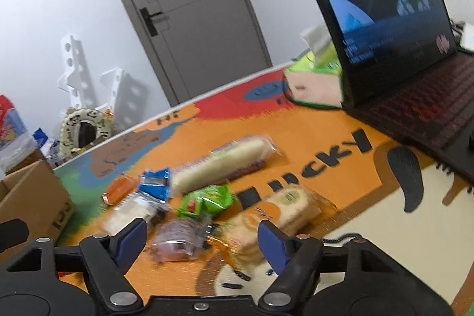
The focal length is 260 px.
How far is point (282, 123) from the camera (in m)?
0.365
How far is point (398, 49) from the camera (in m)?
0.275
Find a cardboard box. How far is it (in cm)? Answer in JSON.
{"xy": [31, 194], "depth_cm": 30.2}
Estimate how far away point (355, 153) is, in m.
0.253
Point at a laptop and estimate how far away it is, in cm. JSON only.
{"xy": [406, 81], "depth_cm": 28.5}
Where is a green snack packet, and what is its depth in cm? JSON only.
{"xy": [212, 199], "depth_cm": 25.0}
